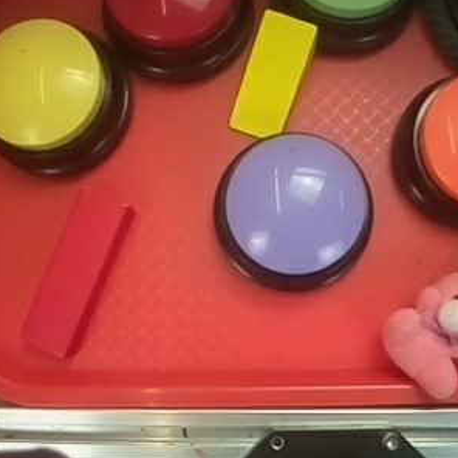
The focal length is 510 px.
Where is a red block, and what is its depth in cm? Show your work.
Pixel: (76, 271)
Endpoints: (43, 353), (109, 197)
Size in the image = √((109 - 43)² + (353 - 197)²) = 169 px
Actual size ≈ 9.5 cm
Distance = focal length × actual size / size in the image = 510 × 9.5 / 169 = 28.7 cm
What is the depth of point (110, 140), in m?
0.289
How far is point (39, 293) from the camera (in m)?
0.282
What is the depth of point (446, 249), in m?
0.302
